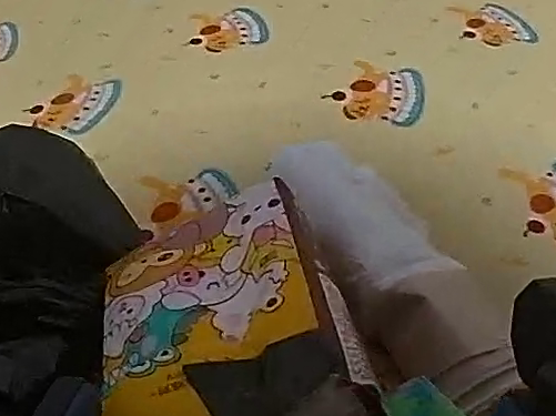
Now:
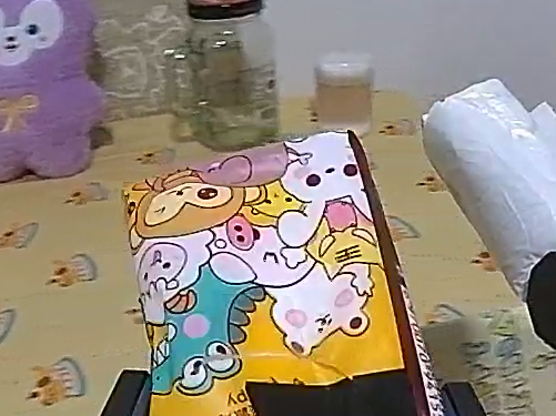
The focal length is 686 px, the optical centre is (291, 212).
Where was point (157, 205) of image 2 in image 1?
moved
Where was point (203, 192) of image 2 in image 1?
moved
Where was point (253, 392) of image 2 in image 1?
moved
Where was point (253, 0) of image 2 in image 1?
out of view
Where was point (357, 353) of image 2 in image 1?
moved
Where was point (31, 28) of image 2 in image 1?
out of view
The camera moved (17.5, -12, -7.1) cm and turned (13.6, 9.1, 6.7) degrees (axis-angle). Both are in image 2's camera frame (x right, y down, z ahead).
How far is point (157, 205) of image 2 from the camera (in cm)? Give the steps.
In image 1: it moved, so can't triangulate
Depth by eye ~ 13.1 cm
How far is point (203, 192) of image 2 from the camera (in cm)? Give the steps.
In image 1: it moved, so can't triangulate
Depth by eye ~ 13.2 cm
